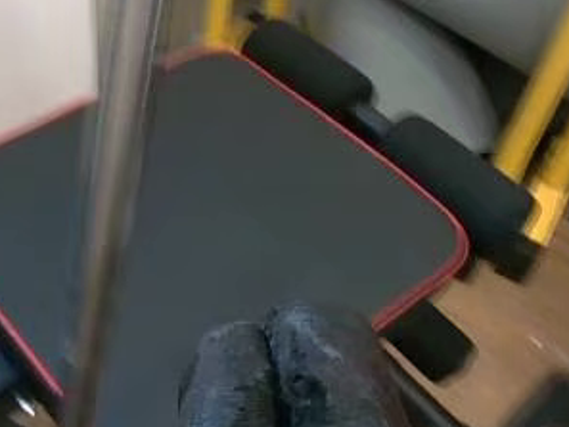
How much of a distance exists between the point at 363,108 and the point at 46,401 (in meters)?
0.33

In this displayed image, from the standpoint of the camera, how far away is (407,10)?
1.07m

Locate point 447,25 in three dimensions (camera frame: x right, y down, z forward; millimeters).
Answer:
(218, -253, 1067)

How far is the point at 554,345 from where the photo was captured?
1.00 meters

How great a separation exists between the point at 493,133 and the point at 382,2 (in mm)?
247

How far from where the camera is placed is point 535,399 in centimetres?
94.3

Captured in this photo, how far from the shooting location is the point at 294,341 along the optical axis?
85 millimetres

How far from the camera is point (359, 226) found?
1.695 ft

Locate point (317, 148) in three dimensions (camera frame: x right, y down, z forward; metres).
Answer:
(0.023, -0.046, 0.560)

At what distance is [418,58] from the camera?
107.4cm

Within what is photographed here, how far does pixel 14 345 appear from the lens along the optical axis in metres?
0.44

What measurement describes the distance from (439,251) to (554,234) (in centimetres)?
68.9

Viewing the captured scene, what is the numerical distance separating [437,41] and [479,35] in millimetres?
56

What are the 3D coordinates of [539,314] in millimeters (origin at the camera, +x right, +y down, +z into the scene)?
(327, 131, 1028)

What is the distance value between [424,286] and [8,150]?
0.971 ft

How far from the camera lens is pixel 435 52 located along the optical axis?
1082 mm

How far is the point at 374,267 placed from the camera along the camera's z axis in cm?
49.7
